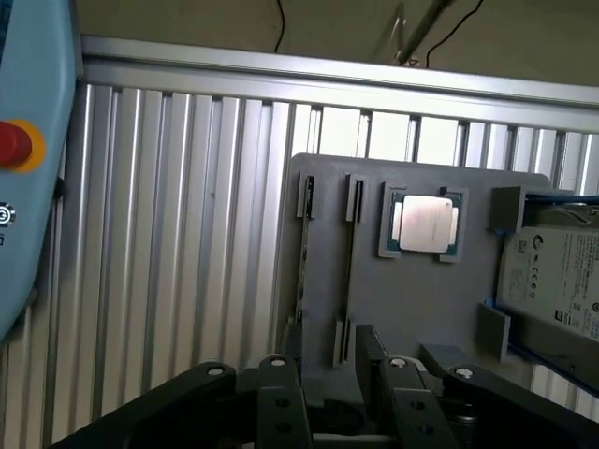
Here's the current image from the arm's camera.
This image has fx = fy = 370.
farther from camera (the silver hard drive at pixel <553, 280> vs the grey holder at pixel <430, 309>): The grey holder
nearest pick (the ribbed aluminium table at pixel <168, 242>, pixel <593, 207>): Pixel <593, 207>
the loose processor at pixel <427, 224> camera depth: 0.278 meters
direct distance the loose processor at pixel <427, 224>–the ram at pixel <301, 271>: 0.101 meters
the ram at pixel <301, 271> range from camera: 0.278 meters
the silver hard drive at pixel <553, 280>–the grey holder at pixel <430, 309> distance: 0.091 meters
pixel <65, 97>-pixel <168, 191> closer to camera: Pixel <65, 97>
